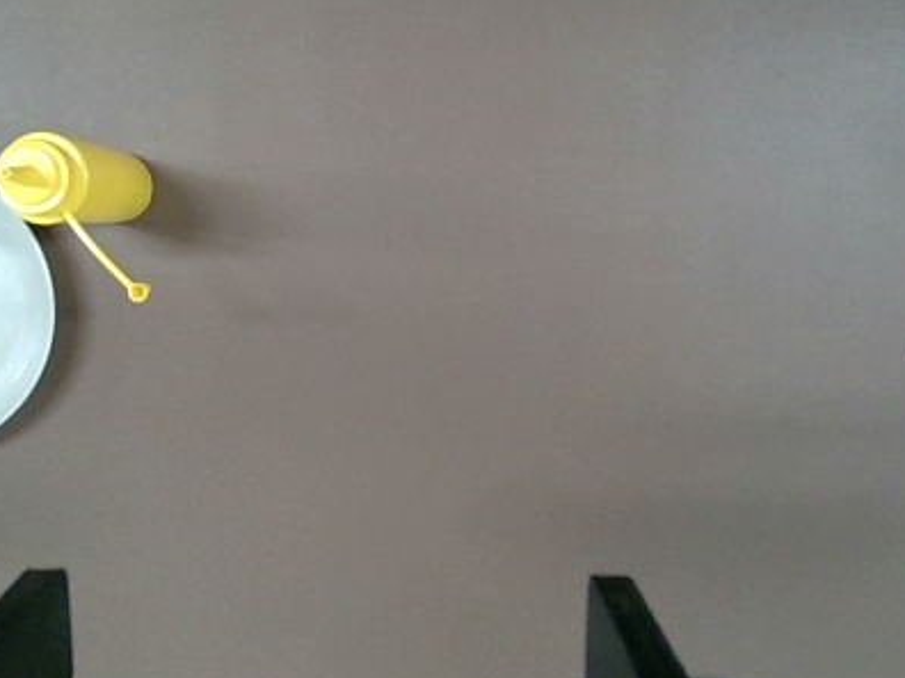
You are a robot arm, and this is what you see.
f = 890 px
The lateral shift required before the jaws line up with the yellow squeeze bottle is 0.157 m to the left.
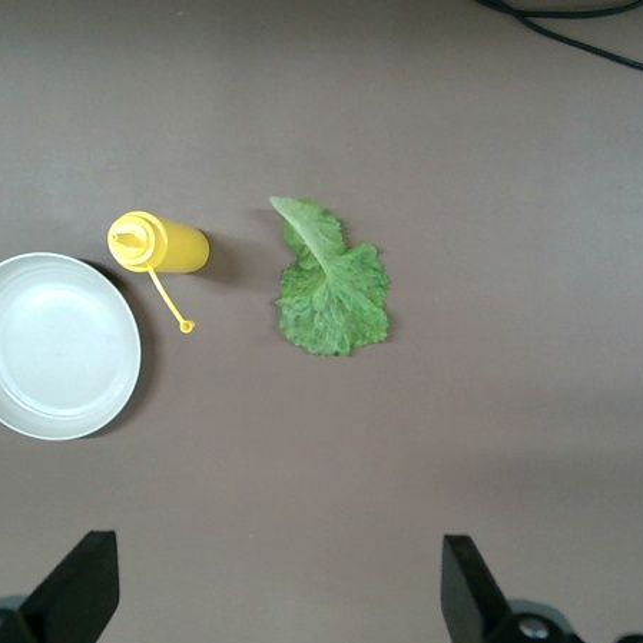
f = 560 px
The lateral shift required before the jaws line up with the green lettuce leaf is 0.028 m to the right.
